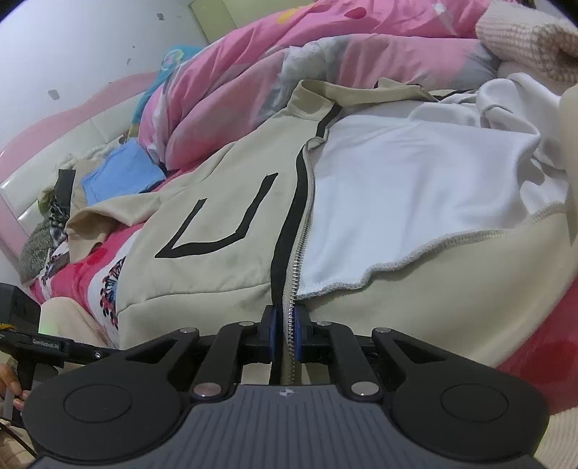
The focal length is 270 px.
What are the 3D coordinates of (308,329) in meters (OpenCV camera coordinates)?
(0.008, 0.032, 0.101)

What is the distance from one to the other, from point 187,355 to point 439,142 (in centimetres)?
26.9

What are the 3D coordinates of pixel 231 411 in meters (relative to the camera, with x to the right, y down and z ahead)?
(-0.012, 0.036, 0.050)

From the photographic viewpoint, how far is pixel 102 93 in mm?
1119

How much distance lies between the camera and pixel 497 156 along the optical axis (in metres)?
0.140

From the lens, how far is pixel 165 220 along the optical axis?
32.6 centimetres

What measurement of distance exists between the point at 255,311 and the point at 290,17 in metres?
0.591

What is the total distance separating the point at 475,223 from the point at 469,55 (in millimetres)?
423

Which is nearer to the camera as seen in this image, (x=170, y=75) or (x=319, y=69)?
(x=319, y=69)

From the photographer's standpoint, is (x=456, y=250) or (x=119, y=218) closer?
(x=456, y=250)

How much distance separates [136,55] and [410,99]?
189.9 centimetres

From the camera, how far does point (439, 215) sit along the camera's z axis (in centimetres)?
14.5

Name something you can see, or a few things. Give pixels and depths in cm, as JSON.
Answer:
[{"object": "zip-up jacket", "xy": [224, 231], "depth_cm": 25.3}]

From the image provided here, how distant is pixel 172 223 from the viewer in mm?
313

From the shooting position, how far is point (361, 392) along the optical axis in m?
0.056

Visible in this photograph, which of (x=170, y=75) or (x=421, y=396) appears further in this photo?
(x=170, y=75)

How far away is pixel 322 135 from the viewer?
39.1cm

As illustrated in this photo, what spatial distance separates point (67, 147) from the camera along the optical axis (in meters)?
0.946
